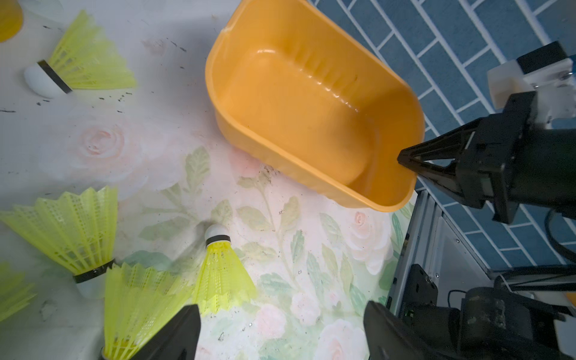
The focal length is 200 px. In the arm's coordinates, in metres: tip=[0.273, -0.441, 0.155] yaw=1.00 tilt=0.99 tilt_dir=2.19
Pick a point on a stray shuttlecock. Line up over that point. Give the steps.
Stray shuttlecock: at (225, 286)
Where the gripper would land: (217, 295)
Offset right in the picture ≈ 0.007 m
Offset up in the picture ≈ 0.008 m
Picture right, in the arm's axes = (cos(yaw), sin(yaw)) = (cos(1.00), sin(1.00)) = (0.540, 0.841)
Picture up, in the arm's axes = (-sin(yaw), cos(yaw)) = (-0.841, 0.540)
Move = offset right * picture right + offset up * picture up = 0.007 * (0.540, 0.841) + 0.008 * (-0.841, 0.540) = (-0.003, 0.010) m
Goal = tip + move = (0.273, -0.441) + (-0.003, 0.010) = (0.270, -0.431) m
Length of the move = sqrt((-0.003)^2 + 0.010^2) = 0.010 m
Lined up to begin with (within 0.02 m)? 0.010 < 0.02, so yes
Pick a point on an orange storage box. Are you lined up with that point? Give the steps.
Orange storage box: at (313, 105)
Where the gripper would land: (217, 295)
Offset right in the picture ≈ 0.087 m
Offset up in the picture ≈ 0.221 m
Picture right, in the arm's axes = (cos(yaw), sin(yaw)) = (cos(1.00), sin(1.00)) = (0.540, 0.841)
Picture up, in the arm's axes = (-sin(yaw), cos(yaw)) = (-0.841, 0.540)
Move = offset right * picture right + offset up * picture up = 0.087 * (0.540, 0.841) + 0.221 * (-0.841, 0.540) = (-0.139, 0.193) m
Goal = tip + move = (0.273, -0.441) + (-0.139, 0.193) = (0.134, -0.248) m
Length of the move = sqrt((-0.139)^2 + 0.193^2) = 0.238 m
Lined up (within 0.02 m)? 0.238 >= 0.02, so no
